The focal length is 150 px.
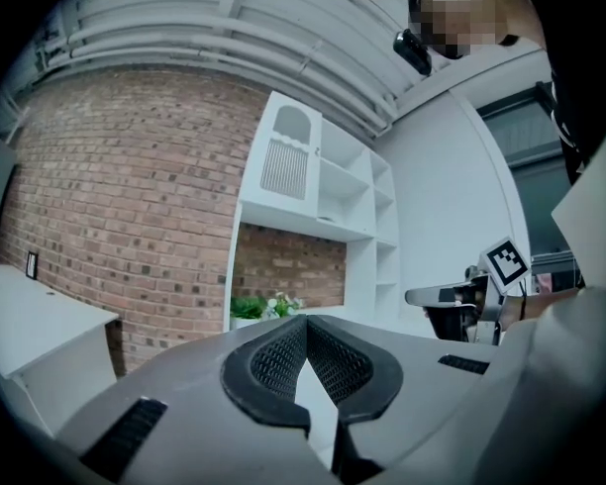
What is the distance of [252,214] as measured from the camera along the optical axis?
0.58 metres

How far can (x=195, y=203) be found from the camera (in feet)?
2.12

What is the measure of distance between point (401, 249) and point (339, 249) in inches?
22.47

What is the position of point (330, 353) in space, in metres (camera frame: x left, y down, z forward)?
(-0.017, 0.068, 0.079)

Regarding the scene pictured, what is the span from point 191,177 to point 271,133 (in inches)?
18.81

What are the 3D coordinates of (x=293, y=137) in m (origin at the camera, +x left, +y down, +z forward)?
(0.043, -0.482, 0.601)

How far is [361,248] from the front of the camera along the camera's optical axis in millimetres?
868

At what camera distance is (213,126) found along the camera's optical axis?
2.306ft

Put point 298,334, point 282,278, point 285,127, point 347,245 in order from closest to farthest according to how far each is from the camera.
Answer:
point 298,334
point 285,127
point 282,278
point 347,245

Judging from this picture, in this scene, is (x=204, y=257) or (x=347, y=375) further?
(x=204, y=257)

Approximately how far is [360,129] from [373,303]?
6.099 feet

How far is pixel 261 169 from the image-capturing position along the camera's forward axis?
50.0cm

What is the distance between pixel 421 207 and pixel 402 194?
22.9 cm

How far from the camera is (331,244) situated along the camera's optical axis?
1.02 meters

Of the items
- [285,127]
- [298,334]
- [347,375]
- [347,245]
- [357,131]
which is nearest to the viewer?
[347,375]

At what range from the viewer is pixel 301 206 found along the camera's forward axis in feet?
1.84

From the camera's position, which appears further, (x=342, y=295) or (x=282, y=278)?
(x=342, y=295)

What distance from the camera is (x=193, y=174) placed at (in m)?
0.65

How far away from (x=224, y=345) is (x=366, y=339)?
0.250 feet

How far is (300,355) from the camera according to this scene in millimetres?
94

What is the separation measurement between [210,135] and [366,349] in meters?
1.10

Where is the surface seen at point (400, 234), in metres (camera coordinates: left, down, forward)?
(-0.836, -0.072, 1.156)
